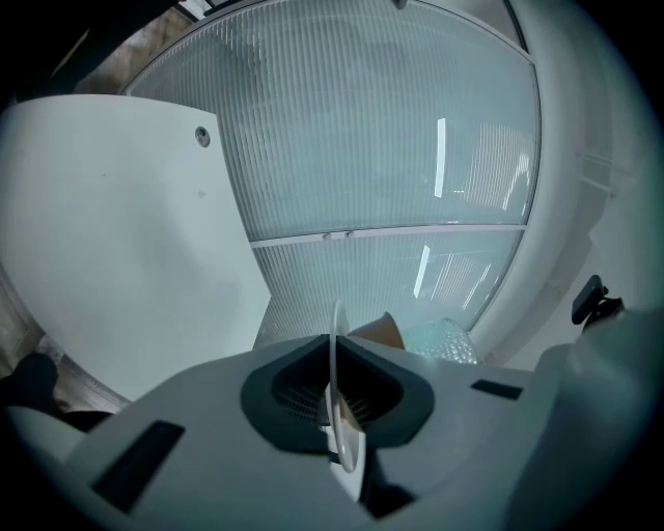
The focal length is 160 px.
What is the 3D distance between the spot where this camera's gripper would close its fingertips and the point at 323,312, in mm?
829

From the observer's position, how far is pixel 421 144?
45.0 centimetres

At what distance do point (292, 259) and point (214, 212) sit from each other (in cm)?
38.4

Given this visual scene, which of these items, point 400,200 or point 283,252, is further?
point 283,252

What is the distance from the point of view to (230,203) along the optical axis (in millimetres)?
466

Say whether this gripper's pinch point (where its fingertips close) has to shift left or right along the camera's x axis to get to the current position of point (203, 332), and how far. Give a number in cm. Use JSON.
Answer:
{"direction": "left", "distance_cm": 33.8}

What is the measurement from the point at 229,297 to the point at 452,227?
3.132 ft

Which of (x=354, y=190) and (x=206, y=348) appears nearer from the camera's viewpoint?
(x=206, y=348)

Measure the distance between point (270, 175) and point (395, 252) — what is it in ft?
2.038

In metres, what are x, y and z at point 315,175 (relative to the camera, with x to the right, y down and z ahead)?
(-0.058, -0.322, 0.526)

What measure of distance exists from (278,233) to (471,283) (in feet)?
3.855

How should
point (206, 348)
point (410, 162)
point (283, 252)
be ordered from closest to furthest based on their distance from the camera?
point (206, 348) < point (410, 162) < point (283, 252)

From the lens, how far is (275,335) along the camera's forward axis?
3.417 feet

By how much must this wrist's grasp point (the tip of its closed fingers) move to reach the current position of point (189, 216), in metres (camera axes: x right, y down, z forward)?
(-0.363, -0.172, 0.192)

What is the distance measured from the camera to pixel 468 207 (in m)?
0.568

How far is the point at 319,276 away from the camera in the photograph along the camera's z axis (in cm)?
76.3

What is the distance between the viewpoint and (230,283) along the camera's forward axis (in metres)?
0.459

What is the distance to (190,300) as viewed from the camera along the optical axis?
29.5cm

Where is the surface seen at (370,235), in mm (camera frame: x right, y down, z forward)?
(165, -118, 645)

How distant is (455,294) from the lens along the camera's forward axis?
85.6cm

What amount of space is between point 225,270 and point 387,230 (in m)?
0.622

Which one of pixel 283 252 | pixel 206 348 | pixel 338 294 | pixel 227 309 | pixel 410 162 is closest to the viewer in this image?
pixel 206 348

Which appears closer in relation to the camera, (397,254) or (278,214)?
(278,214)

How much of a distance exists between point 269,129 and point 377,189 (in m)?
0.451

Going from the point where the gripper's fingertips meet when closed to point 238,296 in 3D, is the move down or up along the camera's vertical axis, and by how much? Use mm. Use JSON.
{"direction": "down", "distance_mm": 58}

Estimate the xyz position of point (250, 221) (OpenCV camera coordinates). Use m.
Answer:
(-0.346, -0.181, 0.612)

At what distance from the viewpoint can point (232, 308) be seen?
17.85 inches
